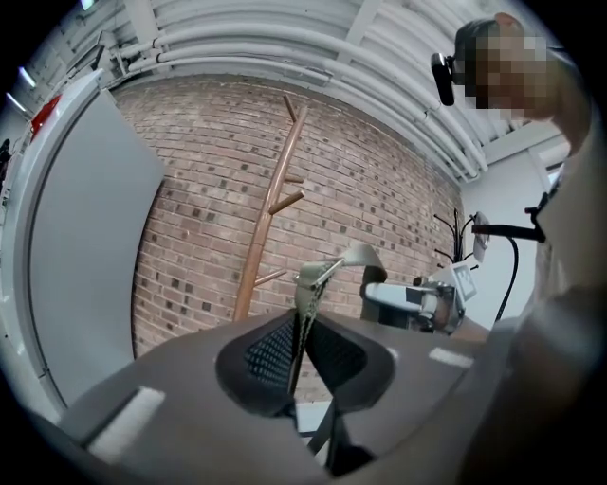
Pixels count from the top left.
Relative to the camera, point column 208, row 136 sits at a depth of 0.62 m.
The distance between the lens and point column 432, row 261 is 0.90 m.
From where the picture was taken, point column 223, row 162 is about 0.63 m away.
Measured in 3D, the distance from point column 359, row 152 to point column 385, row 137 is 0.40 m.
Subtracting the depth of point column 266, row 225 from that of point column 189, row 289 gives 0.22 m.
The distance from the camera to point column 359, row 152 is 0.83 m.
Point column 385, row 137 is at a depth of 0.92 m.
